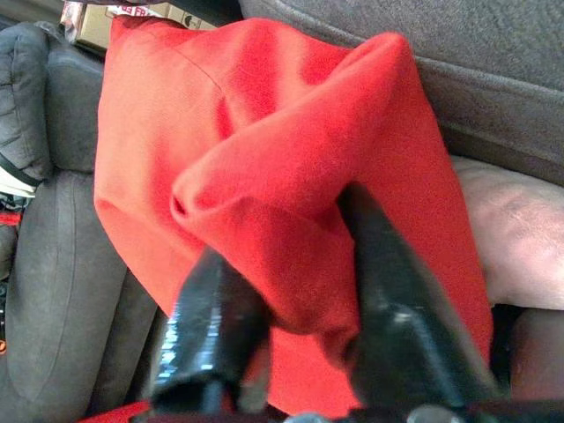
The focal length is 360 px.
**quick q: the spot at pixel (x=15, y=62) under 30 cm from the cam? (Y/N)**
N.

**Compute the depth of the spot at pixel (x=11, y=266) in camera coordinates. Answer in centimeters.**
Close to 95.7 cm.

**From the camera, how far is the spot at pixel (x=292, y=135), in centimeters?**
It's about 6.7 cm away.

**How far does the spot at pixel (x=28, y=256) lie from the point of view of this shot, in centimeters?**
Roughly 89.9 cm from the viewpoint.

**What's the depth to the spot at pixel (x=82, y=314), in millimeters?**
940 mm.

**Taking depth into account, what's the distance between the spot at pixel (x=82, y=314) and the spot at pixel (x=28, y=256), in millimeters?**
Somewhere around 199 mm.

